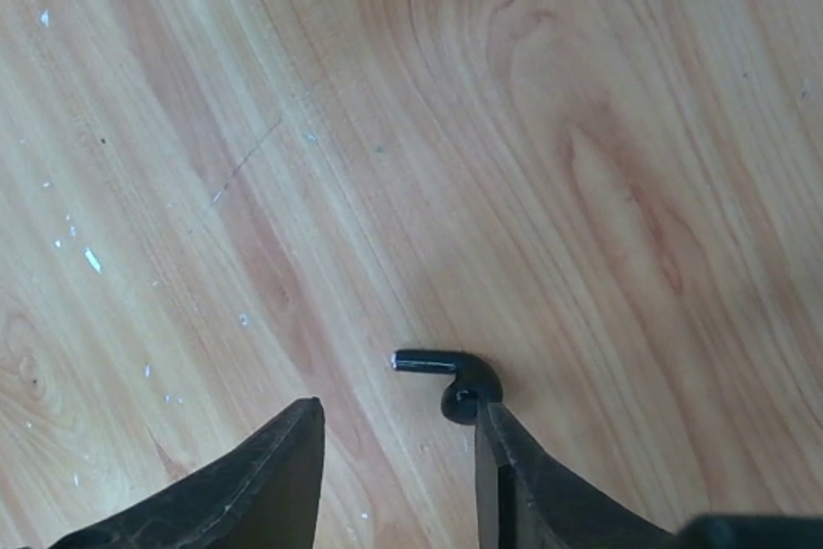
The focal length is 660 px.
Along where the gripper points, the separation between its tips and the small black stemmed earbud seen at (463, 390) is 1.9cm.
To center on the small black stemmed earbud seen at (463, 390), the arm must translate right.
